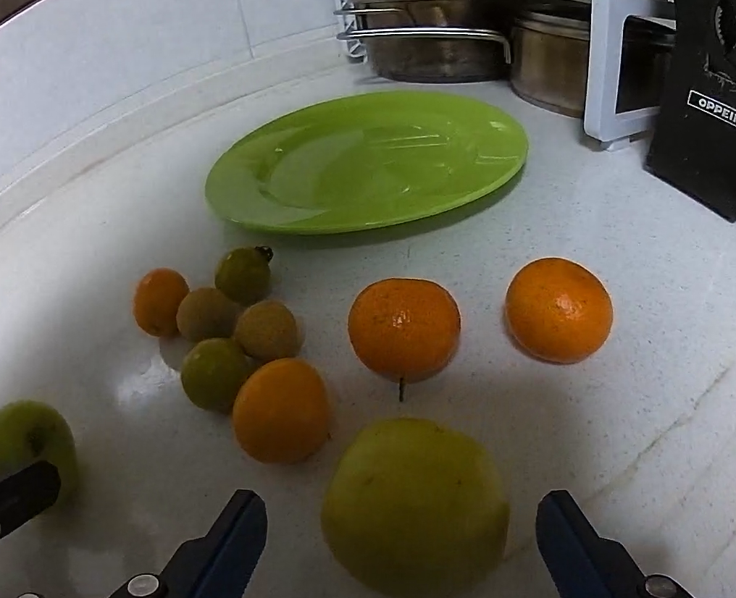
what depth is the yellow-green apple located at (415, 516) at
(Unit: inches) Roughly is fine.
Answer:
It's about 4 in away.
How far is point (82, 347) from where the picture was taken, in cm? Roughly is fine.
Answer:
The camera is 23 cm from point (82, 347).
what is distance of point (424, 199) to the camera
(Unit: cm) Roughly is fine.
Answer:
About 24 cm.
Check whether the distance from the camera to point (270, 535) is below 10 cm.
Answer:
no
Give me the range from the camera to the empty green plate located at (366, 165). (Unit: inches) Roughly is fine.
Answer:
Roughly 12 in from the viewpoint.
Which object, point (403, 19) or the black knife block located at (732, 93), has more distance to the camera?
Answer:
Point (403, 19) is the more distant one.
